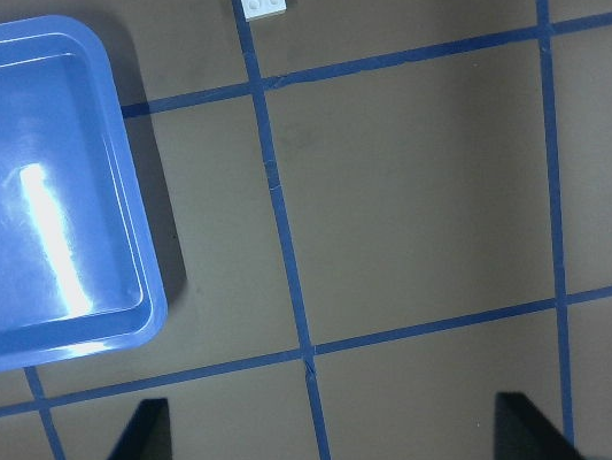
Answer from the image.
depth of the point at x=506, y=409 (centimetres)	13.9
sensor-to-point at x=163, y=305 distance (centimetres)	43.7
the point at x=32, y=200 depth from viewpoint (centimetres)	43.4
estimated depth of the point at x=141, y=338 (centimetres)	44.0
the point at x=108, y=260 range from camera (centimetres)	45.2
the point at x=447, y=151 camera distance (centimetres)	45.2
depth to the point at x=475, y=114 (centimetres)	44.6
